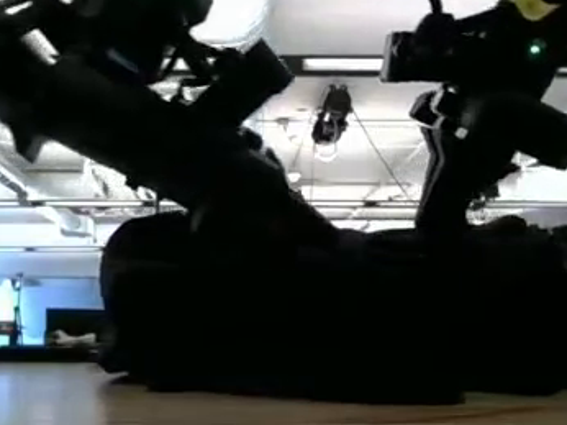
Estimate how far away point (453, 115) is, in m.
0.389
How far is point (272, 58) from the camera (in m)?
0.308
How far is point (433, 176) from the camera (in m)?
0.390
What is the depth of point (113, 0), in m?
0.307
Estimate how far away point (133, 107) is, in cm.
31.2
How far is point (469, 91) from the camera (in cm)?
35.1
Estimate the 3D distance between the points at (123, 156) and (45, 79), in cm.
6.0
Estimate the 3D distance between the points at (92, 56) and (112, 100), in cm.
3.2
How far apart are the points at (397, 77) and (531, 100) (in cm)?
9.2
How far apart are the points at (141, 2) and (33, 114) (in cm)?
9.0
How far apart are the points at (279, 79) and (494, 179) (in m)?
0.171
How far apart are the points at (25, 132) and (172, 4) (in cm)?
11.6
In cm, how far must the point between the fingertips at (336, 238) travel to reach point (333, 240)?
1.0
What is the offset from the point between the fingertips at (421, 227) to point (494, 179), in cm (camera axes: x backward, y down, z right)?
3.7, -2.9, 3.7
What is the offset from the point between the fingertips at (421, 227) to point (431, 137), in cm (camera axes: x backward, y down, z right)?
1.5, -6.5, 0.2
